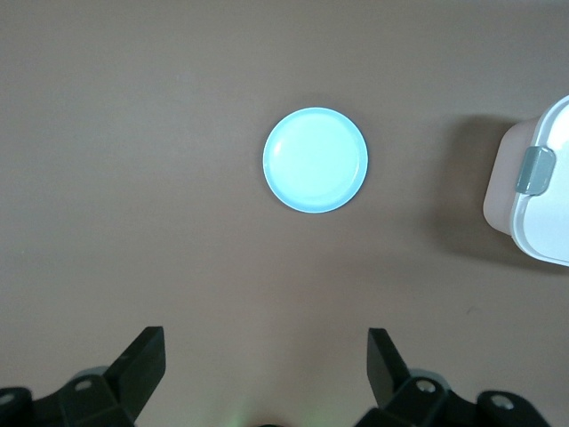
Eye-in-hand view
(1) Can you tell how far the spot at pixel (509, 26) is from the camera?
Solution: 23.0 inches
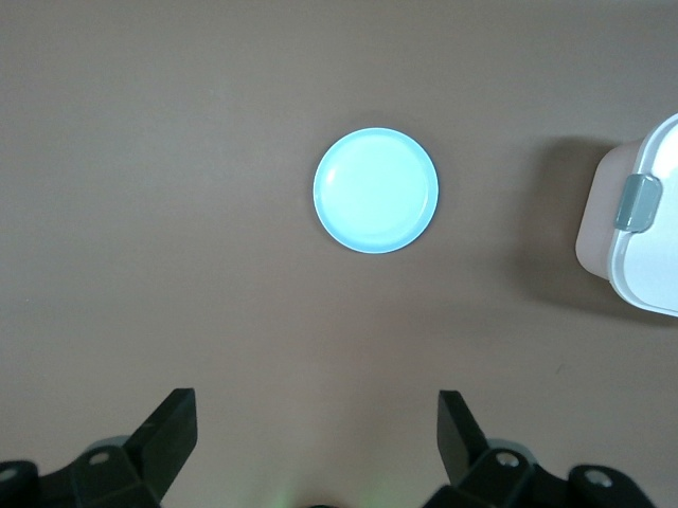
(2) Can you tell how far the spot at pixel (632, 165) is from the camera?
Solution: 19.1 inches
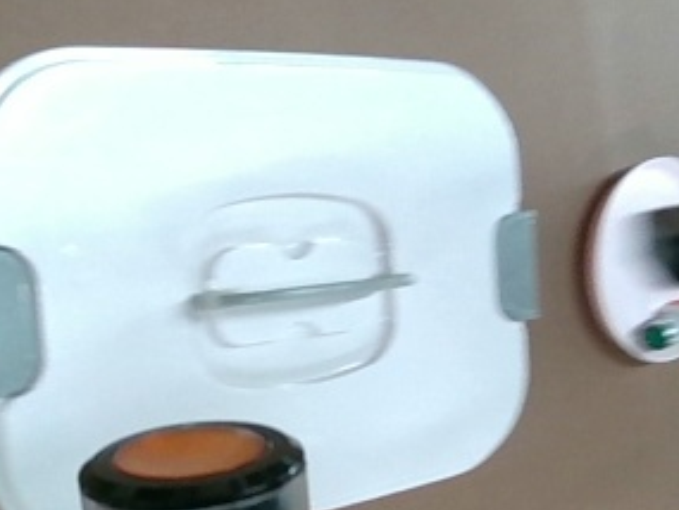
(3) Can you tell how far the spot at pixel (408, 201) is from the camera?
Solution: 20.4 inches
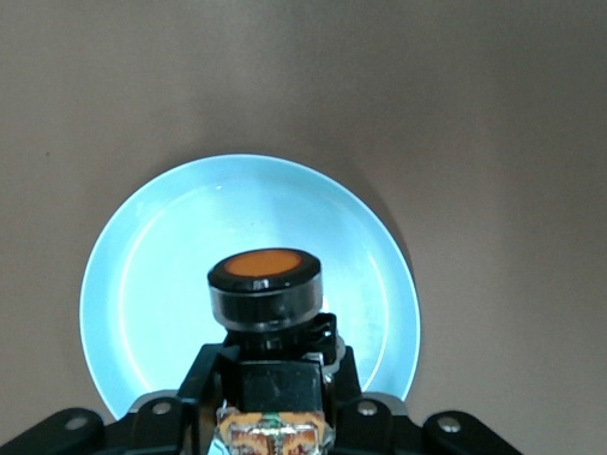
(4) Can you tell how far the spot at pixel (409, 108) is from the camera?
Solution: 9.7 inches
